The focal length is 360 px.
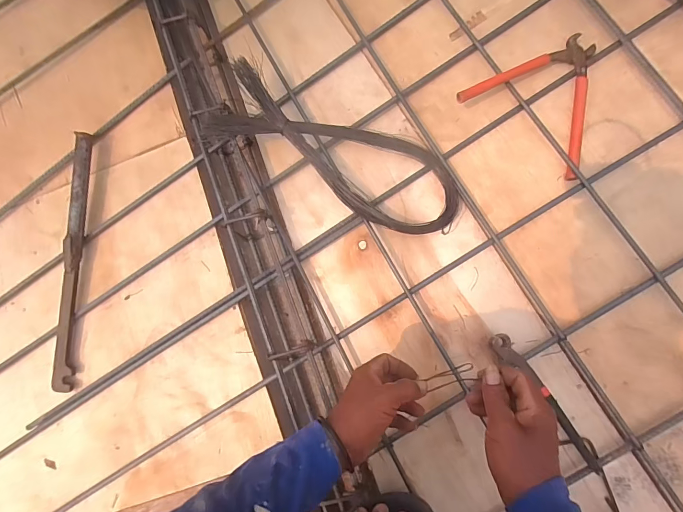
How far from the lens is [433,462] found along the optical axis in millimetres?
552

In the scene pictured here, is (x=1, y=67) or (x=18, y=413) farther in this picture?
(x=1, y=67)

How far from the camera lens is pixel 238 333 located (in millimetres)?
584

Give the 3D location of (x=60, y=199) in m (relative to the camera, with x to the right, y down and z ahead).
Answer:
(-0.502, -0.100, 0.650)

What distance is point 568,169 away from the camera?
1.789 feet

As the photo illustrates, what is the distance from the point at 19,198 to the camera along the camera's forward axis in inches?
25.47

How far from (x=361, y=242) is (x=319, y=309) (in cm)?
12.5

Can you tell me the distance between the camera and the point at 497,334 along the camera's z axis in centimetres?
52.9

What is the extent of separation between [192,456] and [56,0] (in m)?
0.85

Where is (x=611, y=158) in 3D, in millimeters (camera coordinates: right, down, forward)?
(403, -146, 544)

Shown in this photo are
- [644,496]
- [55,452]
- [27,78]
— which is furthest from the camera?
[27,78]

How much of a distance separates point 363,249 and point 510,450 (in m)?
0.33

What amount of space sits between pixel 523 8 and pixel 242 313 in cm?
65.6

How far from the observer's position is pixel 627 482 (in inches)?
19.79

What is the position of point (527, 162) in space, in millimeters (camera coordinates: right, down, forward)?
(287, -144, 564)

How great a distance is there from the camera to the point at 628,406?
1.686ft

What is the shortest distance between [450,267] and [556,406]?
0.24 meters

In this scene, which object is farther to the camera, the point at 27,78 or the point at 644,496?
the point at 27,78

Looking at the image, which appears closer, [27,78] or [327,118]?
[327,118]

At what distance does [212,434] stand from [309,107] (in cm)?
54.8

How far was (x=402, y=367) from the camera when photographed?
0.45 m

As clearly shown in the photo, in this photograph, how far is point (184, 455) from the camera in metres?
0.57

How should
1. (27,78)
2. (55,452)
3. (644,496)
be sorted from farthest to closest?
(27,78) > (55,452) > (644,496)
